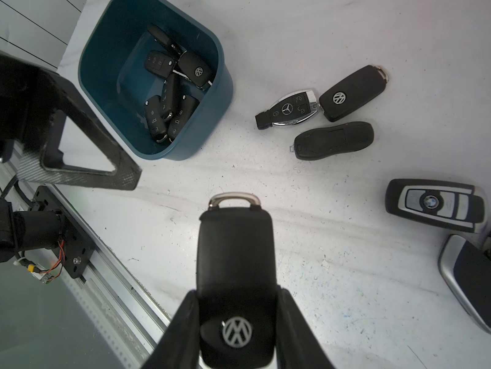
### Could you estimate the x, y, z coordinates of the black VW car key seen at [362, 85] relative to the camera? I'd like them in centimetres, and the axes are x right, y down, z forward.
13.7, -10.0, 22.4

